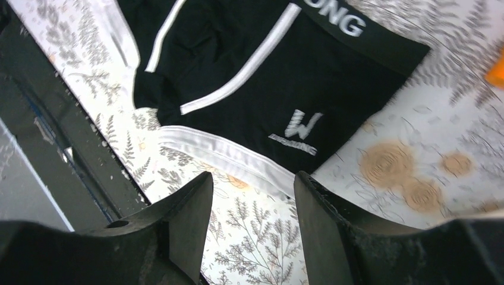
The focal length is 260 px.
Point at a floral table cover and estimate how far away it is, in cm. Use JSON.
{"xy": [417, 168], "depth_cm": 22.8}
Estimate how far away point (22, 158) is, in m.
0.358
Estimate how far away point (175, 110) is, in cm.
26.5
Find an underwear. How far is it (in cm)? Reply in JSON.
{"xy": [268, 74], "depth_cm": 24.7}
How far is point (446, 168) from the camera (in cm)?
22.2
